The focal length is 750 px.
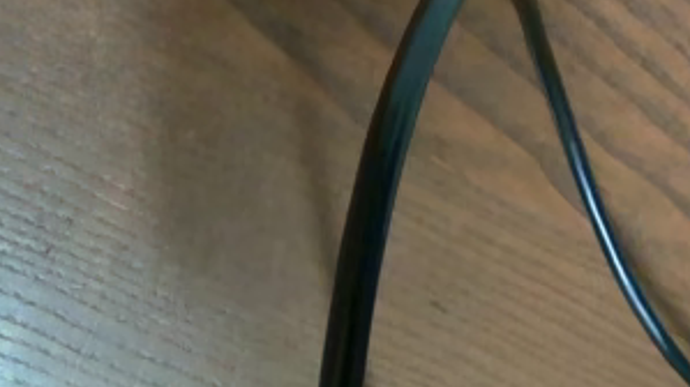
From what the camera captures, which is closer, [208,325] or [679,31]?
[208,325]

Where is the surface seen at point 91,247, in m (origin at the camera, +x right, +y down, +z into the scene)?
(-0.061, 0.013, 0.177)

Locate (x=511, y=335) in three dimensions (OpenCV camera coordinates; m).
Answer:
(0.047, 0.040, 0.210)

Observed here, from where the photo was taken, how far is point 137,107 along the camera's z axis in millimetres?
178

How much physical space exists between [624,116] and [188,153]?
0.396 ft

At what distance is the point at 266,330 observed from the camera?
0.19 m

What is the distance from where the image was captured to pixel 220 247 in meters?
0.19

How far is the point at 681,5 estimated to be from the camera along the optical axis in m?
0.21

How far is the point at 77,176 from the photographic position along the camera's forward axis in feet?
0.57

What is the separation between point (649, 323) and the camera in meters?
0.22

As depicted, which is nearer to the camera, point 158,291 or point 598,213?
point 158,291

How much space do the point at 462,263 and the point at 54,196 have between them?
10.6 cm

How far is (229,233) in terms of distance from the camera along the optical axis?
0.611ft

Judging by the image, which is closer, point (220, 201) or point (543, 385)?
point (220, 201)

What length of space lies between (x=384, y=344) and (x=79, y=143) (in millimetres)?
93

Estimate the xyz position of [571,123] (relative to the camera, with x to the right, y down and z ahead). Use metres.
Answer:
(0.062, -0.019, 0.209)

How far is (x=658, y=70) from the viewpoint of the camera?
215mm

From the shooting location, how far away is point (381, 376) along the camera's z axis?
0.20m

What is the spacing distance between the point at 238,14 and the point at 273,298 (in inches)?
2.76

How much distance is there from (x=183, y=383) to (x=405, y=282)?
6.4 centimetres

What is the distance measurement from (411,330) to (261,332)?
41 millimetres
